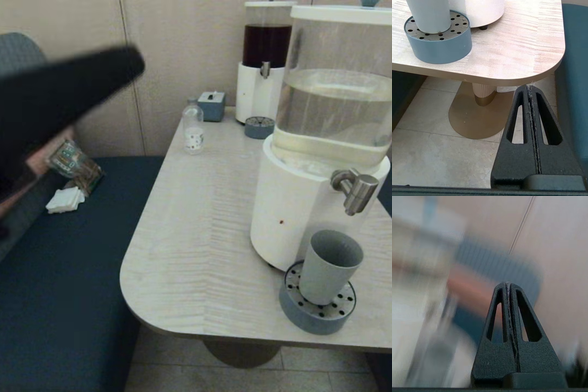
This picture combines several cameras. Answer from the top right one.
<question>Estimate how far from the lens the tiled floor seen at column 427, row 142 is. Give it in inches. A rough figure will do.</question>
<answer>41</answer>
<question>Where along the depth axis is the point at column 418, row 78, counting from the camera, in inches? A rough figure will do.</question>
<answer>48</answer>
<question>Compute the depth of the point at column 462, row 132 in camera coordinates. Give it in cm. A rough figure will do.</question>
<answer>107</answer>
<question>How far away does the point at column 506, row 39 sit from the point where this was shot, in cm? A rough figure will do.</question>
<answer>41</answer>
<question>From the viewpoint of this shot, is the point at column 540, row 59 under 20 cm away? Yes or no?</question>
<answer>No.</answer>
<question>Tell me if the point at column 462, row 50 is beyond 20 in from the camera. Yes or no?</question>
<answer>No.</answer>
